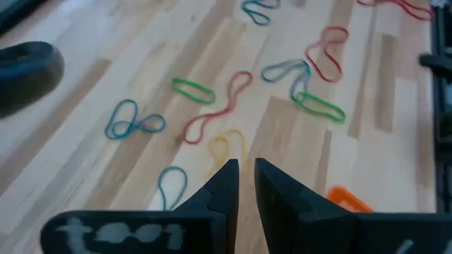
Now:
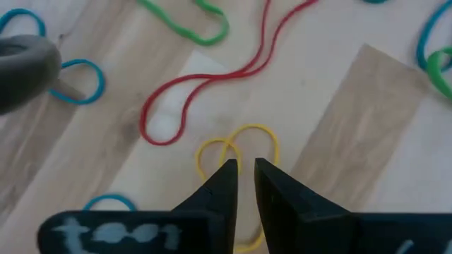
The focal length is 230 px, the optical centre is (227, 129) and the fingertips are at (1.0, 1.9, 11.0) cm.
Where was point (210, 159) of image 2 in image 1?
[215, 147]
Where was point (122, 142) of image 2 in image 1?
[175, 144]
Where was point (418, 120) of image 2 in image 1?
[298, 120]
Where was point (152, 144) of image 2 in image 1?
[189, 144]
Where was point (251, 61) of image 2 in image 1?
[227, 106]
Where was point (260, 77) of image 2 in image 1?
[231, 113]
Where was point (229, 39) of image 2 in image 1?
[216, 101]
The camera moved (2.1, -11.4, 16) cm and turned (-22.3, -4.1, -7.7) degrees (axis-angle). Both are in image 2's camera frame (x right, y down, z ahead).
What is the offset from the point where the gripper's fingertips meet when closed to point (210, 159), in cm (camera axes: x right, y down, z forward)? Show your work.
In image 1: (215, 147)
Lens distortion: small
With the camera's turn undone = (215, 147) rotated by (22.3, 4.1, 7.7) degrees = (235, 55)
Disparity in y = 55 - 159 = -104 px
Pixels from centre = 55 - 129 = -74 px
Depth = (focal length · move down - pixels from centre · move ahead) / disparity = (230 · (-11.4) - (-74) · 16) / (-104) = (-2622 - (-1184)) / (-104) = -1438 / (-104) = 13.8 cm
Right of the camera = (x - centre x) · depth / focal length = (210 - 227) · 13.8 / 230 = -1.0 cm
Down from the camera = (y - centre y) · depth / focal length = (159 - 129) · 13.8 / 230 = 1.8 cm
Offset = (right, down, depth) - fingertips = (-1.0, 1.8, 13.8) - (1.0, 1.9, 11.0) = (-2.0, -0.1, 2.8) cm
Between the fingers? no
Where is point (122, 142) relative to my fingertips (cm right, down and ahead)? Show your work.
In image 1: (175, 144)
Lens distortion: small
With the camera's turn undone = (175, 144) rotated by (22.3, 4.1, 7.7) degrees = (194, 46)
Disparity in y = 46 - 142 = -96 px
Pixels from centre = 46 - 129 = -83 px
Depth = (focal length · move down - pixels from centre · move ahead) / disparity = (230 · (-11.4) - (-83) · 16) / (-96) = (-2622 - (-1328)) / (-96) = -1294 / (-96) = 13.5 cm
Right of the camera = (x - centre x) · depth / focal length = (122 - 227) · 13.5 / 230 = -6.2 cm
Down from the camera = (y - centre y) · depth / focal length = (142 - 129) · 13.5 / 230 = 0.8 cm
Offset = (right, down, depth) - fingertips = (-6.2, 0.8, 13.5) - (1.0, 1.9, 11.0) = (-7.2, -1.1, 2.5) cm
Between the fingers? no
